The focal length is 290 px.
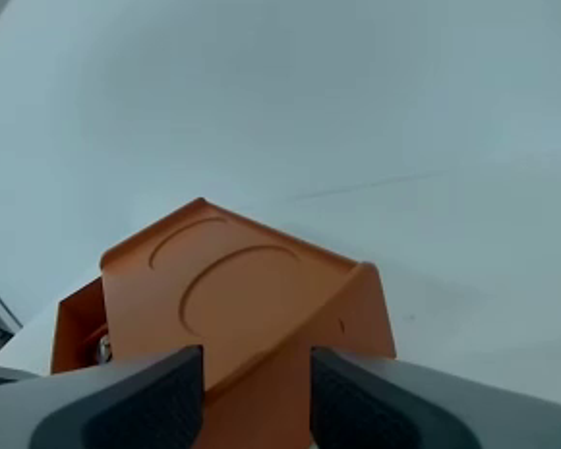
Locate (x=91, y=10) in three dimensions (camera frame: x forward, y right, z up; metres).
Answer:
(0.327, -0.283, 0.322)

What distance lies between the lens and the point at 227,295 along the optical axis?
6.43 inches

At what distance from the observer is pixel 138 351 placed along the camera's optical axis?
14.8 cm

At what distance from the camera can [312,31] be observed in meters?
0.296

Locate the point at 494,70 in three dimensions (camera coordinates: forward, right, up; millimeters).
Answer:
(265, 243, 169)

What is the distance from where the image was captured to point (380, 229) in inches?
12.07

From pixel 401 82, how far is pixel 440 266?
0.210 m

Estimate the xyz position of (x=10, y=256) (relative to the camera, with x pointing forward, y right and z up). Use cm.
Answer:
(91.8, -108.9, -14.5)

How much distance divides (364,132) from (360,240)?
14.2cm

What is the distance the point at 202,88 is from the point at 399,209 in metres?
0.300

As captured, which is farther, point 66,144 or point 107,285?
point 66,144

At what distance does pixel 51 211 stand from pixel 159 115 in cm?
49.0

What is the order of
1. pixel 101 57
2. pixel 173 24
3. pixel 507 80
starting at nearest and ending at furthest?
pixel 507 80 < pixel 173 24 < pixel 101 57

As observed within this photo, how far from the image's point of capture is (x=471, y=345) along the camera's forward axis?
176mm

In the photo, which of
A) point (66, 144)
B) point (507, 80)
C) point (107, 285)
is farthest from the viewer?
point (66, 144)

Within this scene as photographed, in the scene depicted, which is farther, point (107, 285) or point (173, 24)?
point (173, 24)

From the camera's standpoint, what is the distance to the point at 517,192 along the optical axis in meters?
0.264

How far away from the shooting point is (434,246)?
10.14 inches

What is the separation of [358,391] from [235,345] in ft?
0.248

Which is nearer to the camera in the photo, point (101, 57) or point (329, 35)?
point (329, 35)

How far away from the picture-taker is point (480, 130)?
30.7cm

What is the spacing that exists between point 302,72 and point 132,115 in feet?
0.926

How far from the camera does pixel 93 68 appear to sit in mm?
384
